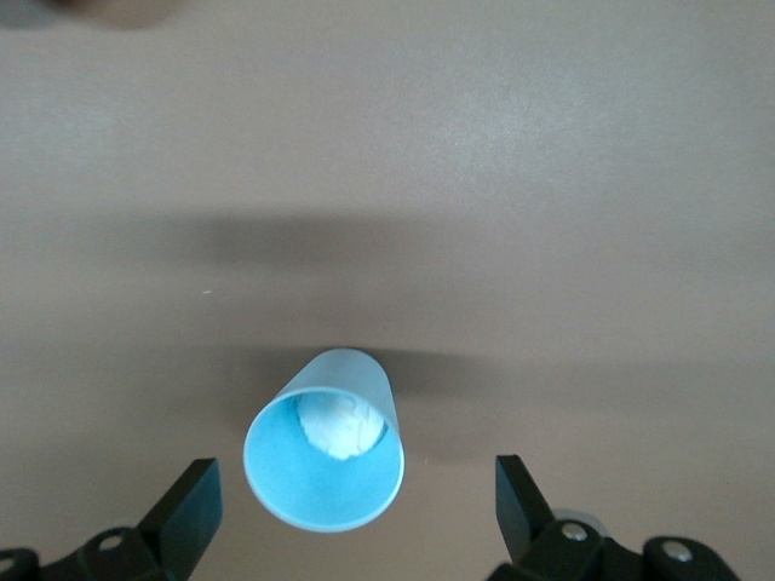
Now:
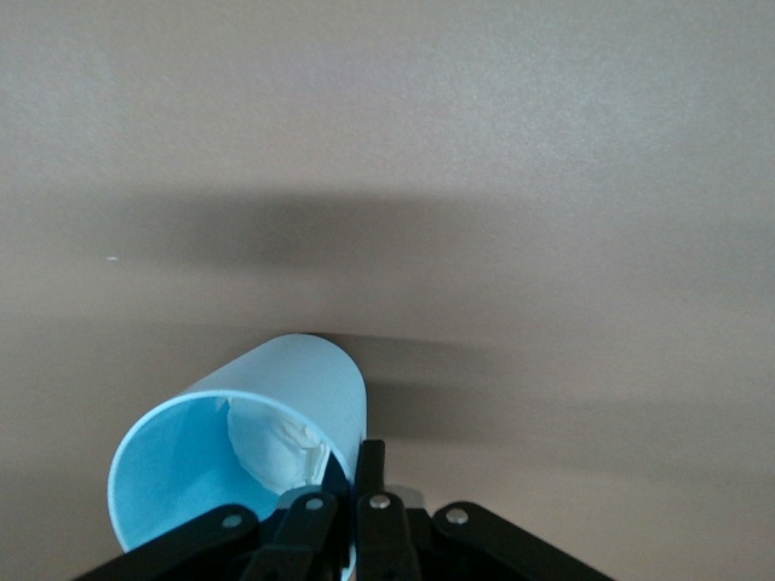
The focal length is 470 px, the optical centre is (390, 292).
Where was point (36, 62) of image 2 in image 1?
[156, 158]
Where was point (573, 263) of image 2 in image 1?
[533, 285]
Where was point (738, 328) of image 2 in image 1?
[646, 326]
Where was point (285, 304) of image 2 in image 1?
[332, 321]
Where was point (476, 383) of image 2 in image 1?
[470, 372]
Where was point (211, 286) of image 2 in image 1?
[278, 310]
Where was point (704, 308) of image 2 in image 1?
[623, 313]
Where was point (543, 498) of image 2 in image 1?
[520, 453]
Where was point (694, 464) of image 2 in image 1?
[624, 422]
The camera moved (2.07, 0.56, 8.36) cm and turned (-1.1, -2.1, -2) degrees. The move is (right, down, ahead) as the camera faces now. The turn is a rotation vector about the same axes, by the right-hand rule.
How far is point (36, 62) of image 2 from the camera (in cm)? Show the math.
In image 1: (156, 158)
Lens distortion: small
Corrected for the turn = (156, 158) rotated by (1.1, 2.1, 2) degrees = (181, 143)
Parallax in x = 181 - 36 = 145 px
Pixels from centre = 181 - 390 = -209 px
Depth = (focal length × move right - pixels from centre × move ahead) / parallax = (470 × 2.07 - (-209) × 8.36) / 145 = (972.9 - (-1747.24)) / 145 = 2720.14 / 145 = 18.8 cm
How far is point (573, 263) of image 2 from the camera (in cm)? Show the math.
In image 1: (533, 285)
Lens distortion: small
Corrected for the turn = (533, 285) rotated by (1.1, 2.1, 2) degrees = (552, 281)
Parallax in x = 552 - 573 = -21 px
Pixels from centre = 552 - 390 = 162 px
Depth = (focal length × move right - pixels from centre × move ahead) / parallax = (470 × 2.07 - 162 × 8.36) / (-21) = (972.9 - 1354.32) / (-21) = -381.42 / (-21) = 18.2 cm
